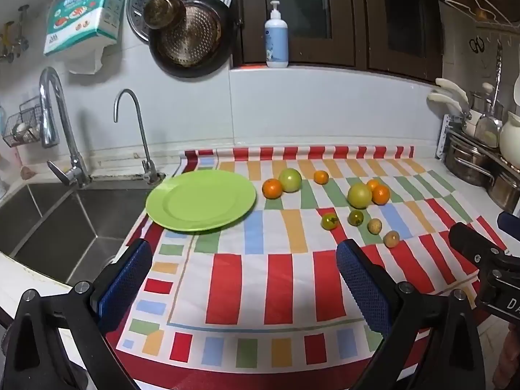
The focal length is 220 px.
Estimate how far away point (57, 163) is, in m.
0.651
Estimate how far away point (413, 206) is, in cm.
37.8
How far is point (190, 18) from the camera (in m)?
0.416
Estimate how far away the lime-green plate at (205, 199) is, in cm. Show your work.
True size ≈ 21.9 cm
Edges: (146, 210), (255, 190)
Size in pixels = √((255 − 146)² + (210 − 190)²) = 111 px
Depth = focal length × true size / size in pixels = 220 × 21.9 / 111 = 43.4 cm
